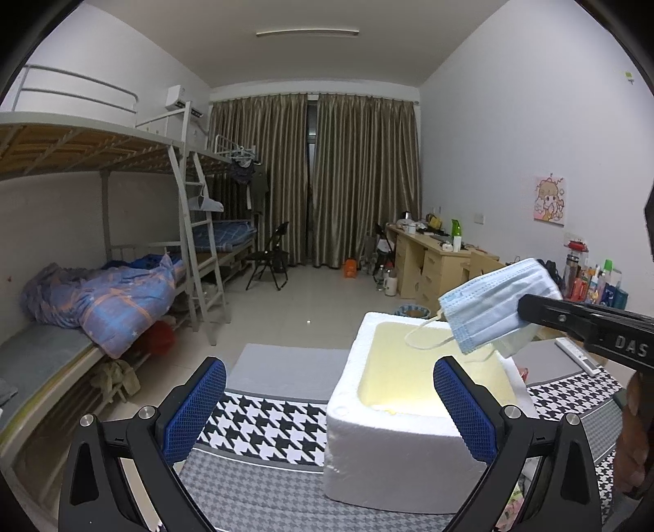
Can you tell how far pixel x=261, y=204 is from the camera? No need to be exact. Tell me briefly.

Estimated at 11 feet.

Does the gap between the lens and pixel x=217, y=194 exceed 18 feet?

no

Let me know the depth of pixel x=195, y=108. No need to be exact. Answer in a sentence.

Its depth is about 9 feet.

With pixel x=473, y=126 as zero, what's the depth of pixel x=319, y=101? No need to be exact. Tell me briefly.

About 4 feet further away.

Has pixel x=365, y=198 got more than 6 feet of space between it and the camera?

yes

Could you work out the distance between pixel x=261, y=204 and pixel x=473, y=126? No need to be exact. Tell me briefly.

Roughly 10 feet in a straight line.

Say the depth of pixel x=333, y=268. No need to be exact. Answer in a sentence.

Its depth is about 13 feet.

